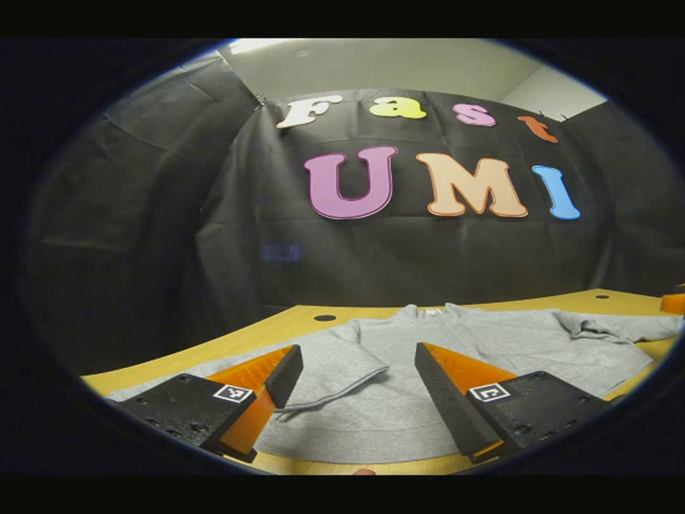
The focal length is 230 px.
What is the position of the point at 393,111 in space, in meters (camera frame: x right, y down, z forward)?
(0.171, -0.603, 0.659)

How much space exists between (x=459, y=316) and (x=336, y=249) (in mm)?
389

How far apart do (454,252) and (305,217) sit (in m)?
0.453

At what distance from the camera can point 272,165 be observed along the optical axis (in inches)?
27.38

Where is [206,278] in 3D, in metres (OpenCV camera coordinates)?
(-0.447, 0.077, 0.651)

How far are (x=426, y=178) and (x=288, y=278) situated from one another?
1.771 ft

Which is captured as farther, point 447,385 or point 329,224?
point 329,224

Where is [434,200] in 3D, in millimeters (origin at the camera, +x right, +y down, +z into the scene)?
(263, -186, 601)

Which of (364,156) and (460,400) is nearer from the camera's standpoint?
(460,400)

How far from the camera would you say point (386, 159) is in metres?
0.629

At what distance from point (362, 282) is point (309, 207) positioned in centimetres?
29.7

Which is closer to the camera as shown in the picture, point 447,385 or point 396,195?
point 447,385

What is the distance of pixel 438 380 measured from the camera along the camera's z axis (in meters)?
0.088

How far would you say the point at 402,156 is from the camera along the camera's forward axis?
2.059ft

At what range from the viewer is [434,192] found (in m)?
0.607

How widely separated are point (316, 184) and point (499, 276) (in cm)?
64.2

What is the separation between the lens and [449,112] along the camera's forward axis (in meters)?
0.629

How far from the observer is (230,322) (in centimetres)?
65.8

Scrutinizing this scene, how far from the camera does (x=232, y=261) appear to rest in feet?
2.195

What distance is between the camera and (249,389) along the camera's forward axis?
0.075m

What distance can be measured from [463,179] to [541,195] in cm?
30.1
